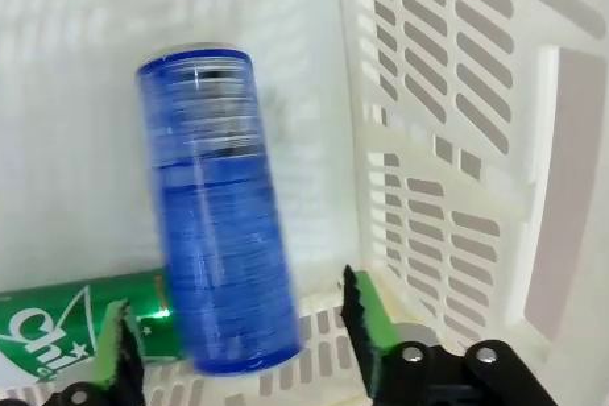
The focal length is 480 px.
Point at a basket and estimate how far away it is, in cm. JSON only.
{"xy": [451, 23], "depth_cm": 16.0}
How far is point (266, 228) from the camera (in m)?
0.211
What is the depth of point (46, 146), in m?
0.224
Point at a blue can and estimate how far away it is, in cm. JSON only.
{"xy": [218, 208], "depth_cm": 20.1}
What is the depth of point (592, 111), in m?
0.107
